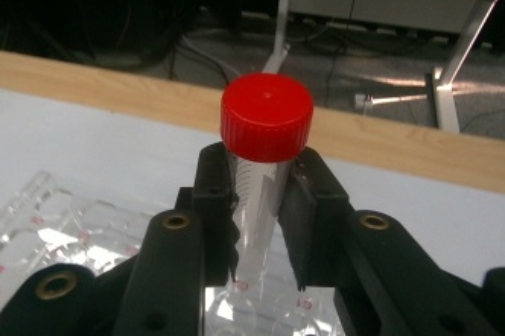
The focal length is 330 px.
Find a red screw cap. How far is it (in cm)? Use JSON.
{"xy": [266, 102], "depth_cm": 6.2}
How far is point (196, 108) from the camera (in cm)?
36.4
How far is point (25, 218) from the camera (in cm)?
15.2
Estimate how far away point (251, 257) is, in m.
0.10
